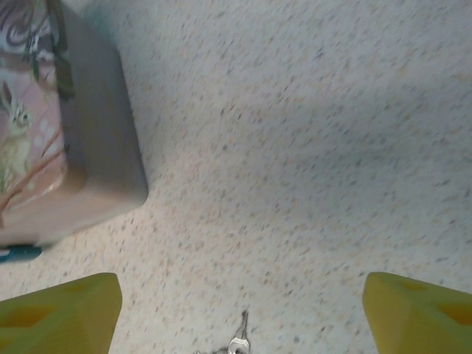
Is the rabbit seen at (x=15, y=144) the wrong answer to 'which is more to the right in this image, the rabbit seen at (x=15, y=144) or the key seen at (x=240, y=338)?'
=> yes
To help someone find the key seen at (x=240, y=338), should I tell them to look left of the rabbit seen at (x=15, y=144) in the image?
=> no
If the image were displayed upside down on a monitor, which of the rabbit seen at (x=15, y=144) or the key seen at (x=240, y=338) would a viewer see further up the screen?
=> the key
